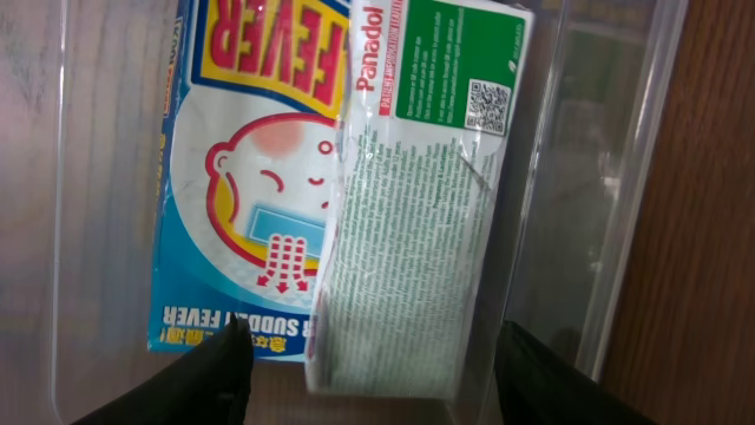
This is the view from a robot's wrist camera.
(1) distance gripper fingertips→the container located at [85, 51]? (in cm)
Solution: Approx. 16.1 centimetres.
